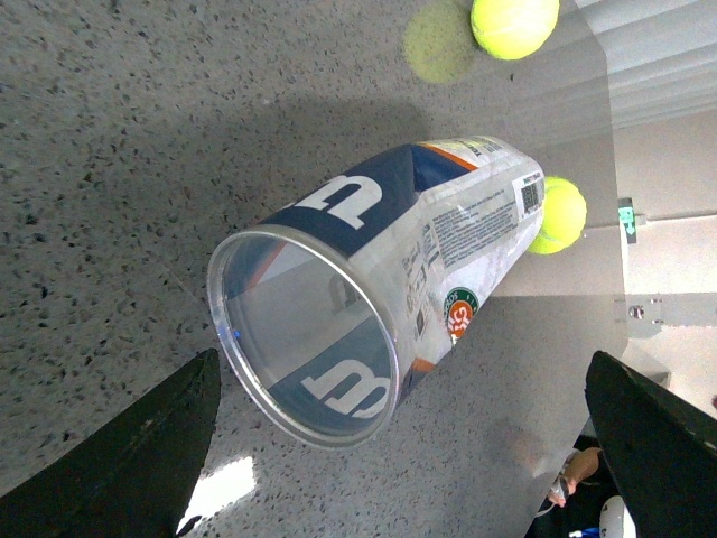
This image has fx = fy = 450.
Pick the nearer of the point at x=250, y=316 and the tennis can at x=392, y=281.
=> the tennis can at x=392, y=281
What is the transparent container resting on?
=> A speckled grey surface
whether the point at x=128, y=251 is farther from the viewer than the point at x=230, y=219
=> no
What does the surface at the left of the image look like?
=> It is grey and covered in fine dark and light speckles.
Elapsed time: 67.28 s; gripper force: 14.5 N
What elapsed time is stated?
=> The stated elapsed time is 67.28 s.
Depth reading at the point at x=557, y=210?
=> about 364 mm
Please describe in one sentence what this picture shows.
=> A clear plastic can with a printed label lies on its side on a speckled grey surface between two dark gripper fingers, with yellow balls and a cluttered background beyond it.
